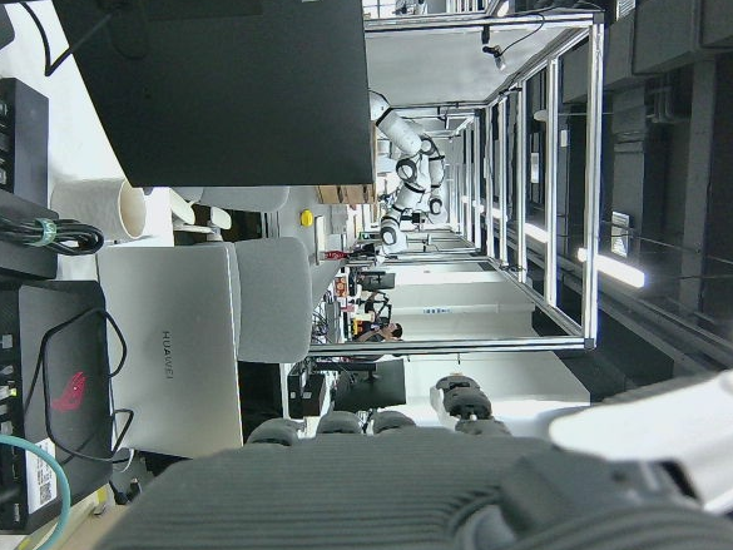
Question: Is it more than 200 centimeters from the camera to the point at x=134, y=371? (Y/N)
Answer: N

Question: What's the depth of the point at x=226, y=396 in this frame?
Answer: Depth: 81.8 centimeters.

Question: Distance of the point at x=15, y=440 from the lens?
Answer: It's roughly 54.6 centimeters from the lens.

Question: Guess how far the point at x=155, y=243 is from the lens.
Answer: Around 96.5 centimeters.

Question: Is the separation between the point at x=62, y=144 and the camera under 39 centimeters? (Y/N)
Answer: N

